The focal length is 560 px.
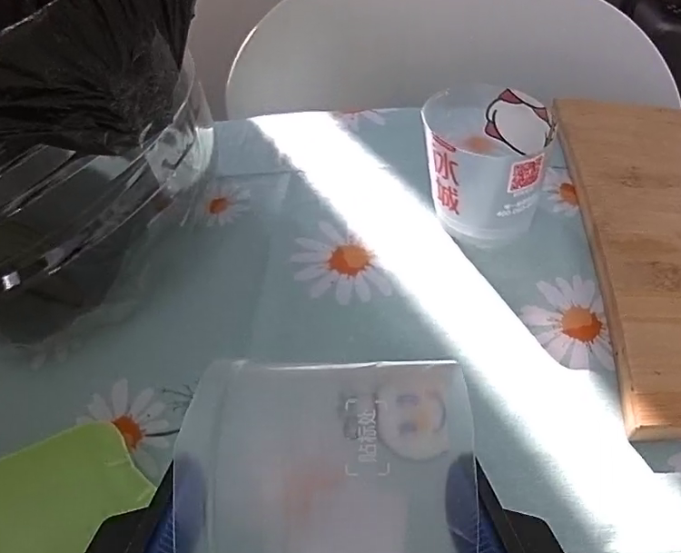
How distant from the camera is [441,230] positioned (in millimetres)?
325

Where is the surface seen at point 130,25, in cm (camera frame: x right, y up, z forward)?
(-9.0, 11.2, 21.6)

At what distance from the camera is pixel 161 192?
0.279 m

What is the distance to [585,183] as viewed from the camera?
314mm

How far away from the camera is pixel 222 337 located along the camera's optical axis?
0.296 m

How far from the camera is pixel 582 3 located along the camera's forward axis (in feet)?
1.303

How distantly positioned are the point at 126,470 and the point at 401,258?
184 mm

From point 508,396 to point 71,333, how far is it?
24.9 centimetres

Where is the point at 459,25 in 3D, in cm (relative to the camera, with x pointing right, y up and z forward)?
(10.4, 21.8, 44.2)

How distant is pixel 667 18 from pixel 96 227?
855 mm

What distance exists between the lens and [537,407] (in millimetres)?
248

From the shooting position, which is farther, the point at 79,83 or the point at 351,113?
the point at 351,113

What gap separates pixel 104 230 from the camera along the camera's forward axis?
0.849ft

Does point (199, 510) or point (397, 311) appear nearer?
point (199, 510)

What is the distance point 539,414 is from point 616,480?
0.049 metres

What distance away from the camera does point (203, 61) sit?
1360 millimetres

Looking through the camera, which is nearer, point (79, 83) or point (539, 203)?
point (79, 83)
